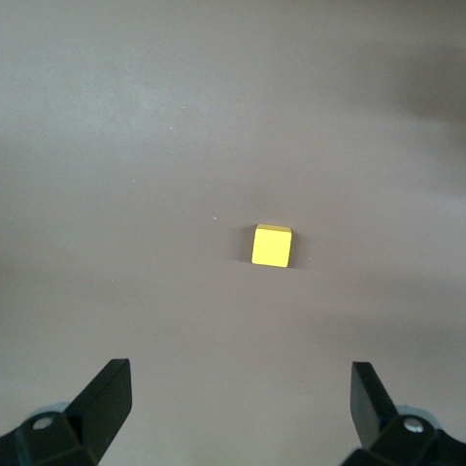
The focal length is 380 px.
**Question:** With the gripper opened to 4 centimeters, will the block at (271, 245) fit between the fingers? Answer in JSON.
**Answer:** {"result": false}

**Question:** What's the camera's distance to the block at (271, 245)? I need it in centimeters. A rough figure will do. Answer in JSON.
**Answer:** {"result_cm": 52}

